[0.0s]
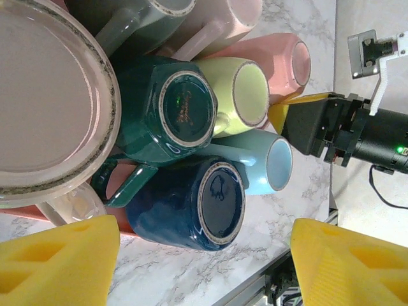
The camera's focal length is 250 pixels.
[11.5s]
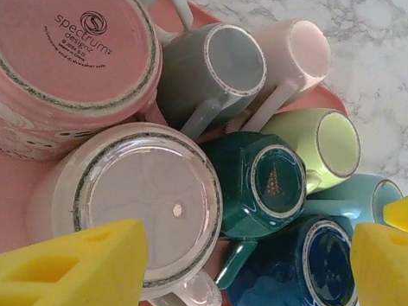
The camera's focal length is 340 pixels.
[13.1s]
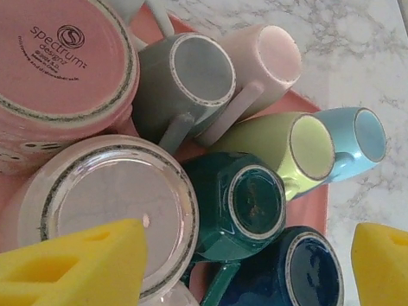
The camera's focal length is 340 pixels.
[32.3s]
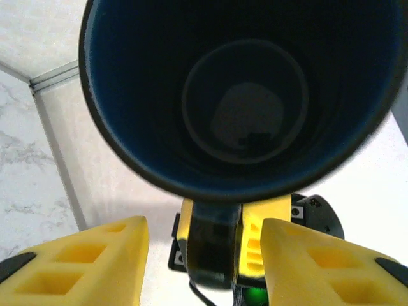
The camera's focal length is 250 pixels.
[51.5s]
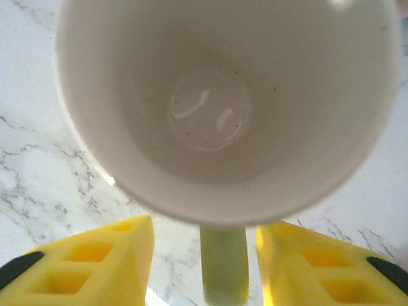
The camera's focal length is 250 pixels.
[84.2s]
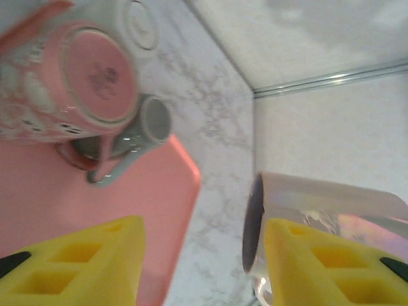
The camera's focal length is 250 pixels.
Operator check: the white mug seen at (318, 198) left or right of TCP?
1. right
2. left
1
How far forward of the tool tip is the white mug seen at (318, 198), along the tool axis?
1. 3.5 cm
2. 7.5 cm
2
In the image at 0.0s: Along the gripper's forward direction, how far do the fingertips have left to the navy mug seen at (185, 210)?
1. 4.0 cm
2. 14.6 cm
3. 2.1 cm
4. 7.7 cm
4
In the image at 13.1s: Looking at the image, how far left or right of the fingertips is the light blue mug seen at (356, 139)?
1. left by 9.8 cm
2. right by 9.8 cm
2
